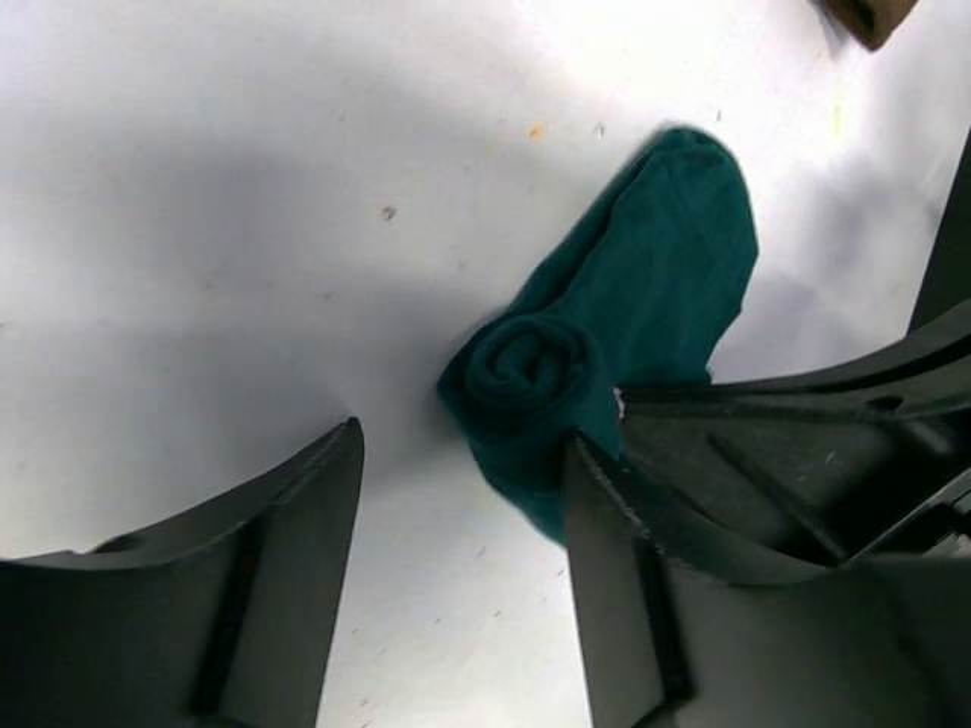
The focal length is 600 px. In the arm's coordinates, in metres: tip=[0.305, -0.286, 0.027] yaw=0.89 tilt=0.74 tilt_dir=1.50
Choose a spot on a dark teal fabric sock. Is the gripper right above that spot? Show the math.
Dark teal fabric sock: pixel (631, 304)
Where the gripper would land: (422, 408)
Gap right in the image ≈ 0.066 m
Gap up in the image ≈ 0.020 m
Image right, in the arm's axes = (cos(yaw), sin(yaw)) = (cos(0.89), sin(0.89)) = (0.629, 0.777)
Image up, in the arm's axes = (-sin(yaw), cos(yaw)) = (-0.777, 0.629)
Move = gap right · image right + gap up · image up = 0.066 · (0.629, 0.777) + 0.020 · (-0.777, 0.629) = (0.026, 0.064) m
Target = tip + move = (0.305, -0.286) + (0.026, 0.064) = (0.331, -0.222) m
Length of the move = √(0.026² + 0.064²) = 0.069 m
Lined up (within 0.02 m)? 0.069 ≥ 0.02, so no
